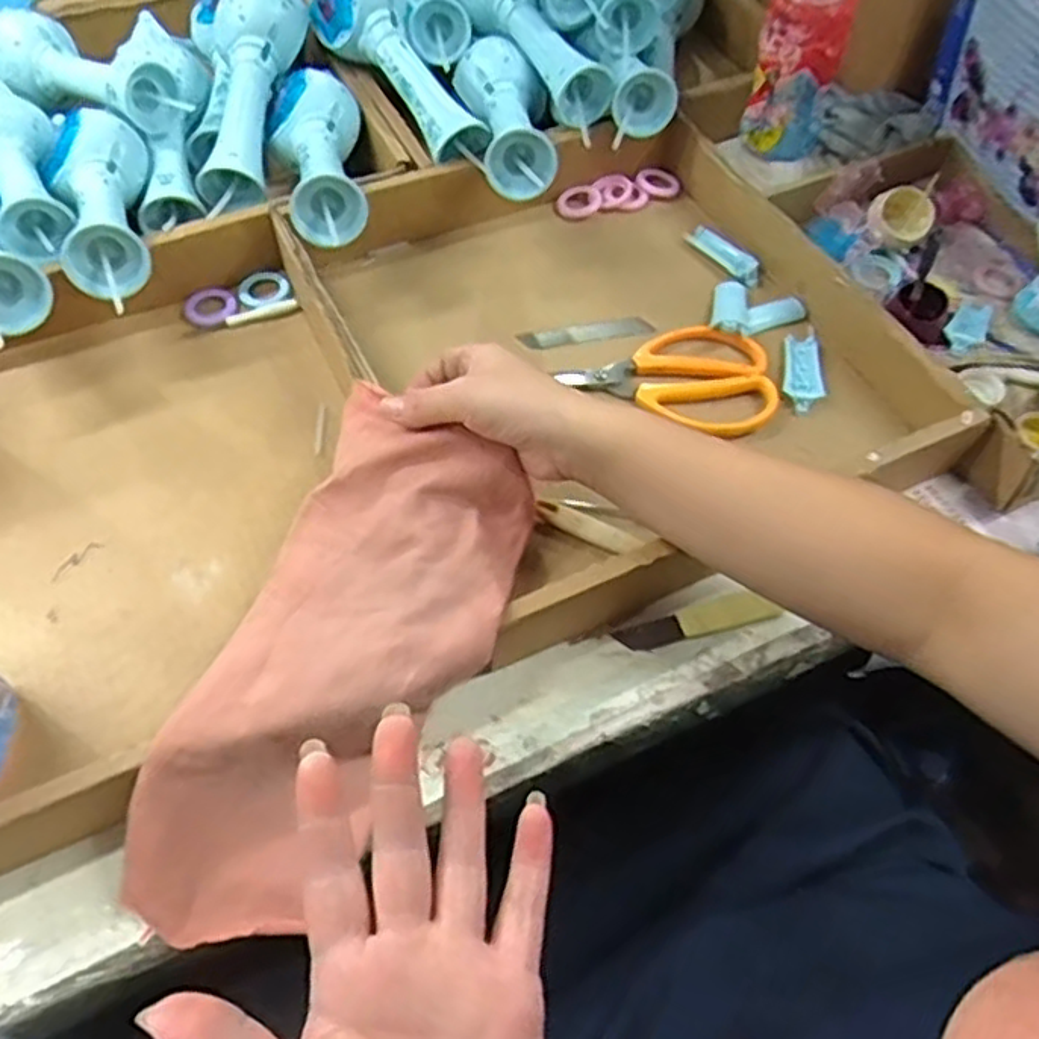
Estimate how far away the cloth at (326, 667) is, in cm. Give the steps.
Endpoints: (472, 432), (180, 947)
True span ≈ 30.6 cm
Span in the image = √((472 − 180)² + (947 − 432)²) = 592 px
Focal length ≈ 850 px
Distance from the camera = focal length × true span / span in the image = 850 × 30.6 / 592 = 43.9 cm
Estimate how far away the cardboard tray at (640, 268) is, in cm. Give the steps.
Endpoints: (497, 647), (989, 418)
True span ≈ 37.4 cm
Span in the image = √((989 − 497)² + (647 − 418)²) = 543 px
Distance from the camera = focal length × true span / span in the image = 850 × 37.4 / 543 = 58.5 cm
